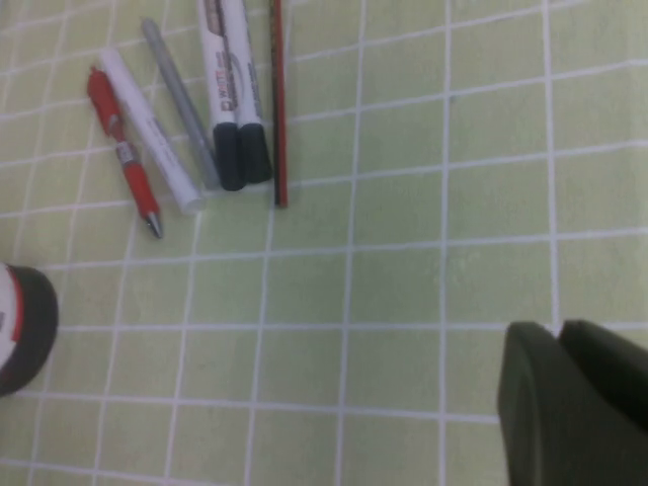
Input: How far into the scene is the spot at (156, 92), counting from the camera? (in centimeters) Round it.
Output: Around 40 centimetres.
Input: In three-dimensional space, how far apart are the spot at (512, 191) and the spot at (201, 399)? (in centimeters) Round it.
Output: The distance is about 19 centimetres.
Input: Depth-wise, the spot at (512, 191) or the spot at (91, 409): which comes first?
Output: Going with the spot at (512, 191).
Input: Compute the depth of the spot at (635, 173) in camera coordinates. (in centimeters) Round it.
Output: Around 26 centimetres.
